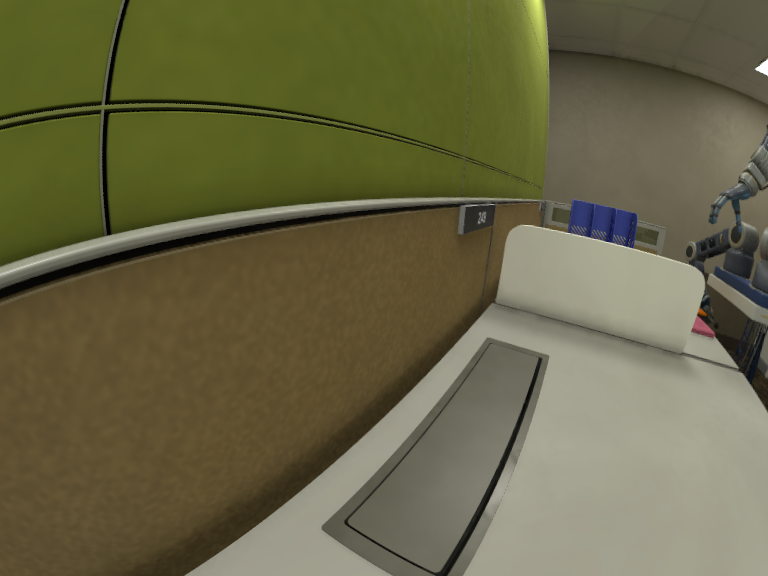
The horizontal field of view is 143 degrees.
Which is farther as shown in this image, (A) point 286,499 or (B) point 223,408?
(A) point 286,499

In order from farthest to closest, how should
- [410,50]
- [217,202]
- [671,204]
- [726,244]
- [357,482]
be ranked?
1. [671,204]
2. [726,244]
3. [410,50]
4. [357,482]
5. [217,202]

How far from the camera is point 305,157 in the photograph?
23.1 cm

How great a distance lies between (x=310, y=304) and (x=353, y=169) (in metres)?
0.137

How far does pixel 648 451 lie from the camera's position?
0.814 ft

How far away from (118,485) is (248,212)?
0.206 metres

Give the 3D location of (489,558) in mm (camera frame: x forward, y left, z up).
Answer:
(173, -86, -222)

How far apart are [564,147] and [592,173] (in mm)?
366

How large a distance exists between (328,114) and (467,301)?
18.71 inches

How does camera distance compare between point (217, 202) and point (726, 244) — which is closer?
point (217, 202)

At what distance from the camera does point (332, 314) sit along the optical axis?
26.9 cm

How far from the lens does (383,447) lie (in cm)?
30.0

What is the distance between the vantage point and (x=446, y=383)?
41.2cm

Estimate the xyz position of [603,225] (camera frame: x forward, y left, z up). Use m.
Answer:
(0.795, -0.699, 0.199)

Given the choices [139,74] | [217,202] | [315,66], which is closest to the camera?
[139,74]

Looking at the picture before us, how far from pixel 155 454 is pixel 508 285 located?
69.8 cm

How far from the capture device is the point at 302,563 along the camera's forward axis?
0.167 metres

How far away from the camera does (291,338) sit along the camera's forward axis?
0.233 metres

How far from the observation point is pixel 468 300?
623 millimetres

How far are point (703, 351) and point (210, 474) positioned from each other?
958 mm

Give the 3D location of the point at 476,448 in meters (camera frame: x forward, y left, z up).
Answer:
(0.296, -0.101, -0.176)

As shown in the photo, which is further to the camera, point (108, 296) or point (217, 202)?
point (217, 202)

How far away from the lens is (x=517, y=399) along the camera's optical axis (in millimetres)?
373
